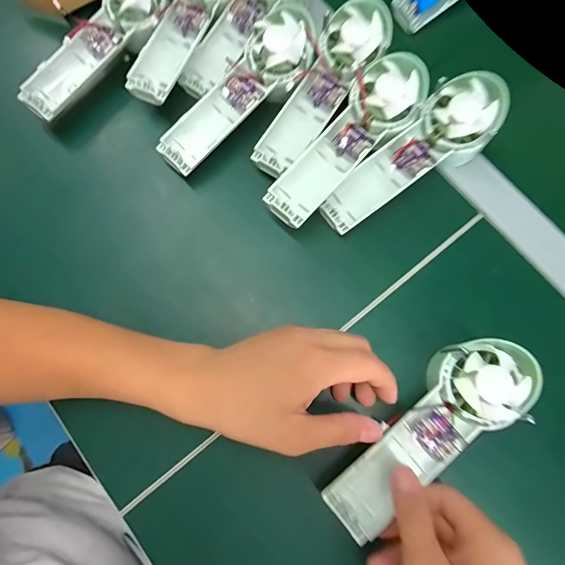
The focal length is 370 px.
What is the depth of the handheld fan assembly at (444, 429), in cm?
27.1
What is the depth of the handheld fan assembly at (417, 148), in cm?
33.2
